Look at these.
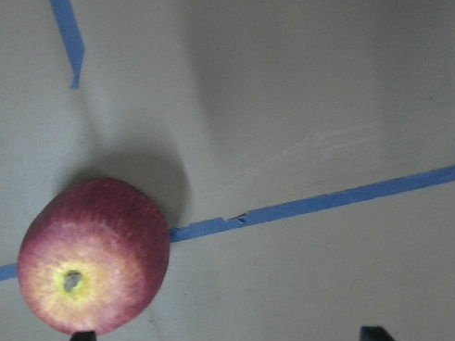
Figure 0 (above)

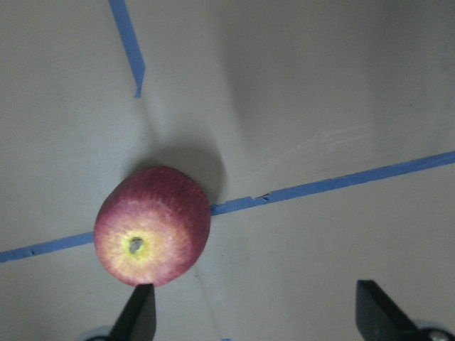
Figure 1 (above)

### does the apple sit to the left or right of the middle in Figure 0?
left

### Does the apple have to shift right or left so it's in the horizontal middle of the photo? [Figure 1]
right

